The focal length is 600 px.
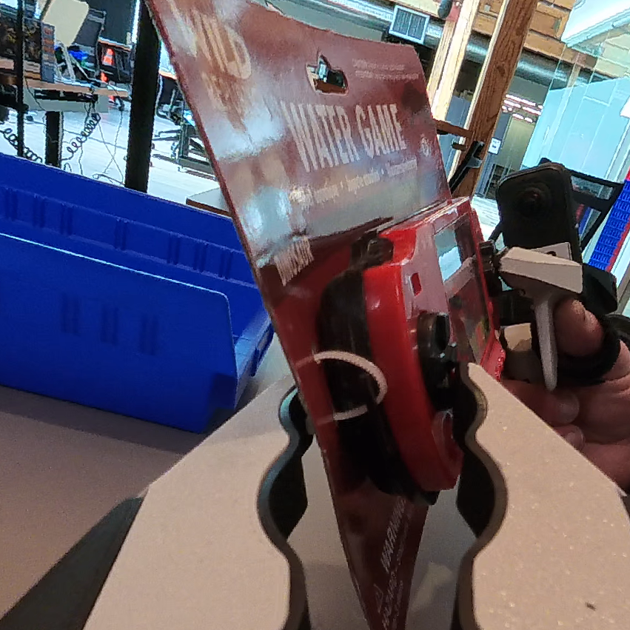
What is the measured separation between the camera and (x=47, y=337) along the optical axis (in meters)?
0.388

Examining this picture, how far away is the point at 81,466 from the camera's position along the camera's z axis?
34.5 centimetres

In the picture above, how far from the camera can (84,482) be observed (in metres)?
0.332

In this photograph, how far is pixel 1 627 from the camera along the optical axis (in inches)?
2.79

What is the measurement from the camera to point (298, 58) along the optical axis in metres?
0.142

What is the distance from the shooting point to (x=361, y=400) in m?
0.121

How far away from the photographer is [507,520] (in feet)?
0.265

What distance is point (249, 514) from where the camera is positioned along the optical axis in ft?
0.284

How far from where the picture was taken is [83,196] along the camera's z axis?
1.876ft
